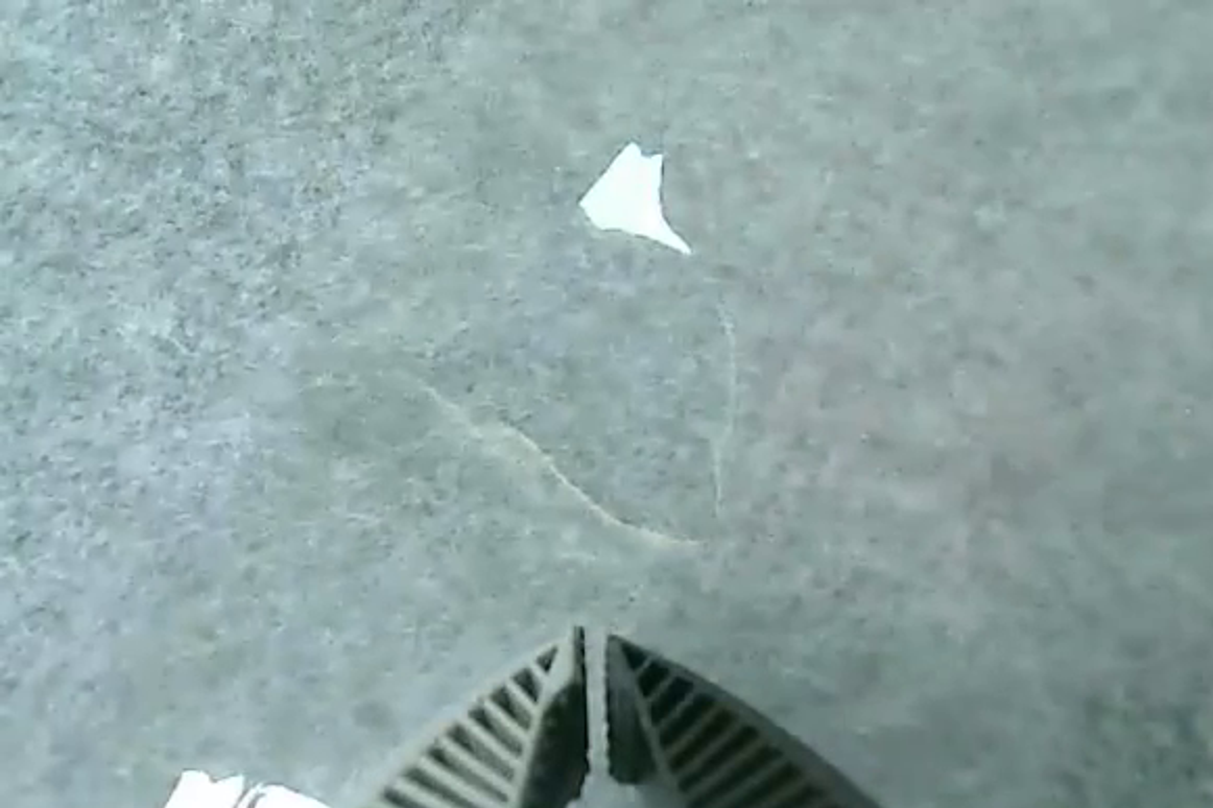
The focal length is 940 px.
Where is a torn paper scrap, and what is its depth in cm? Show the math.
Position in the image: (629, 199)
Edges: (633, 235), (655, 154)
Size in the image = √((655 − 633)² + (235 − 154)²) = 84 px
True size ≈ 1.5 cm
Depth = focal length × true size ÷ size in the image = 940 × 1.5 ÷ 84 = 16.8 cm
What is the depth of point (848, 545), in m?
0.148
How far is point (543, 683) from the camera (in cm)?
11.7
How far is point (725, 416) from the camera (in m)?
0.154
